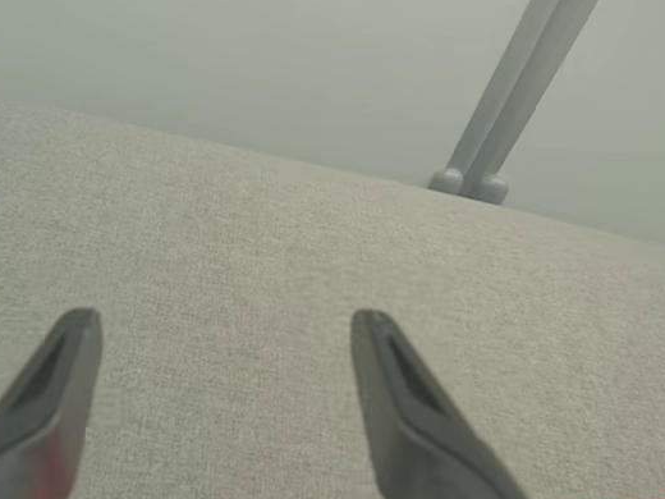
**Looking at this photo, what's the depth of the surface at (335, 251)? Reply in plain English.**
Relative to the camera, the surface at (335, 251) sits at a depth of 376 millimetres.

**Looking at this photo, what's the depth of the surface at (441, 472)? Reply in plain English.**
Relative to the camera, the surface at (441, 472) sits at a depth of 82 millimetres.

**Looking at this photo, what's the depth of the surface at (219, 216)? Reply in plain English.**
Relative to the camera, the surface at (219, 216) sits at a depth of 368 millimetres.

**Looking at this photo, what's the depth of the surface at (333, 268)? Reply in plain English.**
Relative to the camera, the surface at (333, 268) sits at a depth of 362 millimetres.

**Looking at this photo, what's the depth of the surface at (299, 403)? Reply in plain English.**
Relative to the camera, the surface at (299, 403) sits at a depth of 276 millimetres.

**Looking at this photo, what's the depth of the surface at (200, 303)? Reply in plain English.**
Relative to the camera, the surface at (200, 303) sits at a depth of 305 millimetres.

